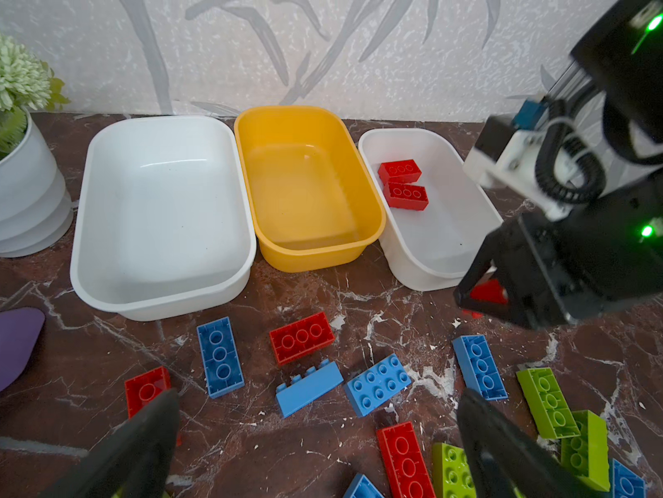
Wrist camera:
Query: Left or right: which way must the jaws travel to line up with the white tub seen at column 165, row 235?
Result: Pretty sure it's left.
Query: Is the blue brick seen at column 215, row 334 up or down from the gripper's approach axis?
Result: To aim directly at the blue brick seen at column 215, row 334, the end effector must shift, in its own frame, down.
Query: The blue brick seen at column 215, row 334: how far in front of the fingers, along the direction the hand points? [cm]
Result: Estimated 15.8 cm.
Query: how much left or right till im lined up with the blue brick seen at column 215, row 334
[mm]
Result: Maybe 102 mm left.
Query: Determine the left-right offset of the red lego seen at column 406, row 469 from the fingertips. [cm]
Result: 8.3 cm right.
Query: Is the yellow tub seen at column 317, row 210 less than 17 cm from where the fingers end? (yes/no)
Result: no
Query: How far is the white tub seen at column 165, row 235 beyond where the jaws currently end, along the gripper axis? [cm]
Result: Approximately 25.9 cm.
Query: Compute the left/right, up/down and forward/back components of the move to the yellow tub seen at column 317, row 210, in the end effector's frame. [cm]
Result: You'd move 0.5 cm right, 5.1 cm down and 33.0 cm forward.
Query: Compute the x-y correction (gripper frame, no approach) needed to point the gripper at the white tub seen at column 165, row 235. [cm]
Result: The alignment correction needed for the white tub seen at column 165, row 235 in the gripper frame is 18.6 cm left and 5.6 cm down.
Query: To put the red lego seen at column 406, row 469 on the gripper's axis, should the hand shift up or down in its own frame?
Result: To aim directly at the red lego seen at column 406, row 469, the end effector must shift, in its own frame, down.
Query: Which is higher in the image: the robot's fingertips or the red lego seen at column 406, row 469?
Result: In the image, the robot's fingertips appear higher than the red lego seen at column 406, row 469.
